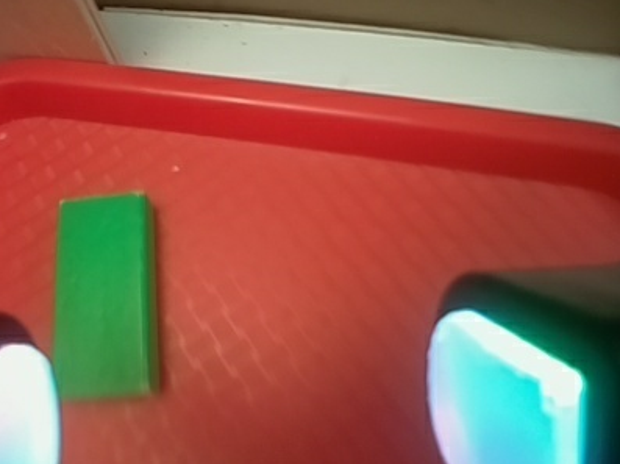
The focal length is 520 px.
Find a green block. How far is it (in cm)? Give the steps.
Location: (105, 294)
Endpoints: (106, 196), (106, 399)
Apparent span = 399 - 196 = 203 px
Real span ≈ 6.3 cm
Depth = focal length × real span / apparent span = 520 × 6.3 / 203 = 16.1 cm
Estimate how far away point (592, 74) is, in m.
0.203
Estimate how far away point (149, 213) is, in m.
0.173
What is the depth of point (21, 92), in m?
0.186
